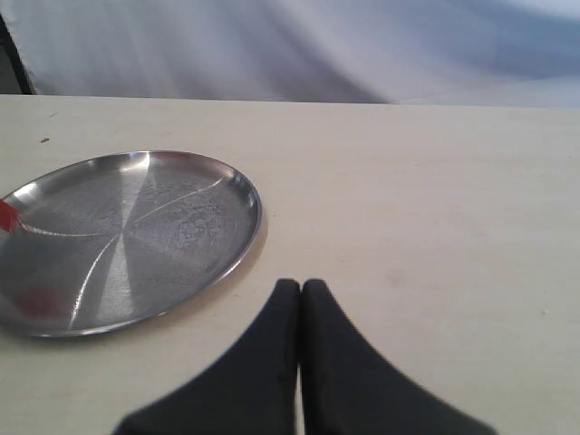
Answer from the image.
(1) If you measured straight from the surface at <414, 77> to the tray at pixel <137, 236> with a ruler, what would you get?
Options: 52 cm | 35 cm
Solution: 52 cm
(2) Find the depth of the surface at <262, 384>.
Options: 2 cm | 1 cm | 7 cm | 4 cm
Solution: 7 cm
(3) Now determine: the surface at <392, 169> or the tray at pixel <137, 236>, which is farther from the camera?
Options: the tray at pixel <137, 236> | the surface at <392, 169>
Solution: the surface at <392, 169>
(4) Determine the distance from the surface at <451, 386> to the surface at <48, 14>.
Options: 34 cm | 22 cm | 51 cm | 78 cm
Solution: 78 cm
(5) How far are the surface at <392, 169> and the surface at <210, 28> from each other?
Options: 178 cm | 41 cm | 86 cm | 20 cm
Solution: 41 cm
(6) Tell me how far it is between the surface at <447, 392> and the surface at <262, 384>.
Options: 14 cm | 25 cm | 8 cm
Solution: 25 cm
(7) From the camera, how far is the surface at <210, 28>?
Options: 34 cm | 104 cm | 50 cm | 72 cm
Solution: 72 cm
